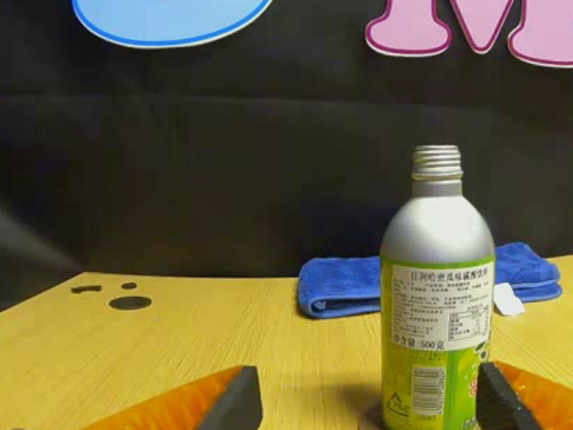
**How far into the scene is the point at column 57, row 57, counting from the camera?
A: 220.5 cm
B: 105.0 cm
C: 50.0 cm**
C: 50.0 cm

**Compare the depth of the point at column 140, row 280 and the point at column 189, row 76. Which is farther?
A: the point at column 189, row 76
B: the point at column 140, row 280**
B: the point at column 140, row 280

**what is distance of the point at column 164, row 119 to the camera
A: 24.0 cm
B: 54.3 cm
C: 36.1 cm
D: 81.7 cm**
B: 54.3 cm

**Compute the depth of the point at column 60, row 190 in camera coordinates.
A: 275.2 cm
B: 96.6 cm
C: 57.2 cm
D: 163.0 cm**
C: 57.2 cm

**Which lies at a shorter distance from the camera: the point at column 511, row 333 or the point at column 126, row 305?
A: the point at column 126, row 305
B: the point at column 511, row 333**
B: the point at column 511, row 333

